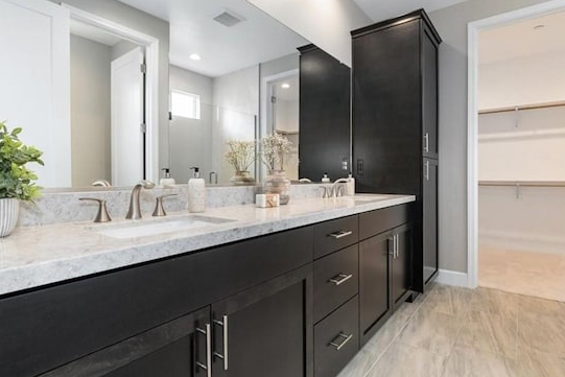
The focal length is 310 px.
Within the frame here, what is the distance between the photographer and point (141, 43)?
141 cm

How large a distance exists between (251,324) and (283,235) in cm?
33

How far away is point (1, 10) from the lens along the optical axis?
1.05 m

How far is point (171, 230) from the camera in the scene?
1.32 metres

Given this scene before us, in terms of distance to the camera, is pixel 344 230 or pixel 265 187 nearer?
pixel 344 230

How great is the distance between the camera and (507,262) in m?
3.64

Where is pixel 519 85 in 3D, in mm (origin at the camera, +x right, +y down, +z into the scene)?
(3320, -1449, 4056)

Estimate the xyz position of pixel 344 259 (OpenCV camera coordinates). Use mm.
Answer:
(320, 363, 1577)

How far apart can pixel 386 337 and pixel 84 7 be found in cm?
237

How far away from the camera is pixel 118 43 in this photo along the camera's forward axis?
132cm

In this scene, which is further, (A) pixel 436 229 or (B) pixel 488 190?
(B) pixel 488 190

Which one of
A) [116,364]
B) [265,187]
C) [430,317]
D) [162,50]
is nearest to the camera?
[116,364]

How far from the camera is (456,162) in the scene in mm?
2882

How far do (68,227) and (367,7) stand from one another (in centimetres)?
319

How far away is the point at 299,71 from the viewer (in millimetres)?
2360

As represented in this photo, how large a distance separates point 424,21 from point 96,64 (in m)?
2.51

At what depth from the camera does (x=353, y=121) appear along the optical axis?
9.43ft

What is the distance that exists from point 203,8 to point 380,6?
214cm

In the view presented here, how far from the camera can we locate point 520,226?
13.8 ft

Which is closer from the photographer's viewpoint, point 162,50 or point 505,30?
point 162,50

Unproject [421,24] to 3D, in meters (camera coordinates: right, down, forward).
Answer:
(1.16, -1.37, 2.44)

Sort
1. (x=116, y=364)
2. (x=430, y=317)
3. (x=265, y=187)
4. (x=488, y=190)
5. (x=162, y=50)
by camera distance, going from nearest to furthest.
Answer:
1. (x=116, y=364)
2. (x=162, y=50)
3. (x=265, y=187)
4. (x=430, y=317)
5. (x=488, y=190)

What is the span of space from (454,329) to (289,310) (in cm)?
152
